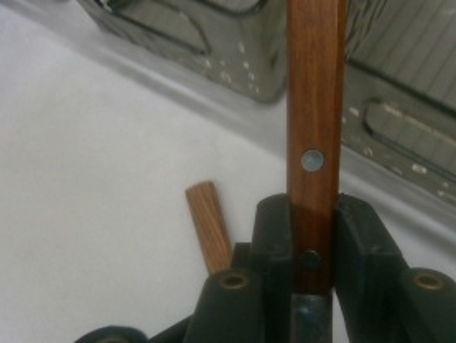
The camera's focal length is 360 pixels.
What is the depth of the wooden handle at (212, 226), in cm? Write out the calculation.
True span ≈ 1.5 cm
Opposite edges: (197, 230), (224, 223)
Span in pixels = √((224 - 197)² + (230 - 223)²) = 28 px
Distance = focal length · true span / span in pixels = 360 · 1.5 / 28 = 19.3 cm
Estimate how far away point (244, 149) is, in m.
0.214
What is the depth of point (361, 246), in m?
0.071
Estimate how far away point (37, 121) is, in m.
0.238
